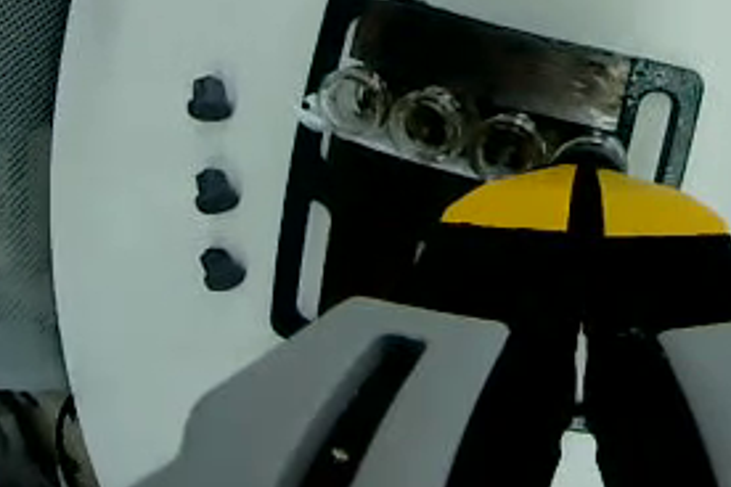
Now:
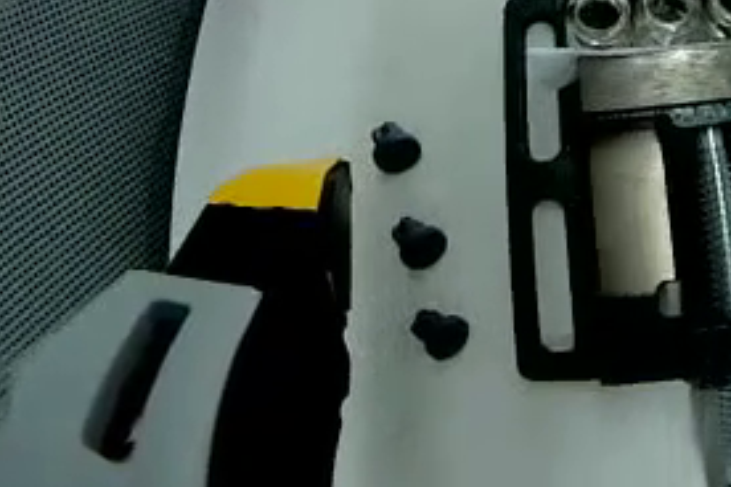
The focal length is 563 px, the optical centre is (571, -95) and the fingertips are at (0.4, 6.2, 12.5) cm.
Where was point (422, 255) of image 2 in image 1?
[217, 205]
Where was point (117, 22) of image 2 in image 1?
out of view
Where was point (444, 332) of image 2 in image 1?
[225, 273]
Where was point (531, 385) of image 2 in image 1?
[280, 333]
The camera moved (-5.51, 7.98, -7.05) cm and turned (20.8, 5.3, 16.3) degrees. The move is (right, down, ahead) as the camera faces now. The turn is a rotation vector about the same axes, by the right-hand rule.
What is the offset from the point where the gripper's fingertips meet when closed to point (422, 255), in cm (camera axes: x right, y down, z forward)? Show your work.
Same point in image 1: (217, 205)
Lens distortion: too large to triangulate
Estimated depth ≈ 16.4 cm
Right of the camera ≈ -5.2 cm
Down from the camera ≈ 12.2 cm
Offset = (right, down, depth) - fingertips = (-5.2, 12.2, 16.4) - (0.4, 6.2, 12.5) = (-5.6, 6.0, 3.9) cm
If I closed now, would that point be between the fingertips? no
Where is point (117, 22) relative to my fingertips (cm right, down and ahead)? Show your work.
Same point in image 1: out of view, so can't triangulate
Estimated depth ≈ 21.2 cm
Right of the camera ≈ -23.0 cm
Down from the camera ≈ 5.9 cm
Offset = (right, down, depth) - fingertips = (-23.0, 5.9, 21.2) - (0.4, 6.2, 12.5) = (-23.4, -0.3, 8.7) cm
If I closed now, would that point be between the fingertips? no
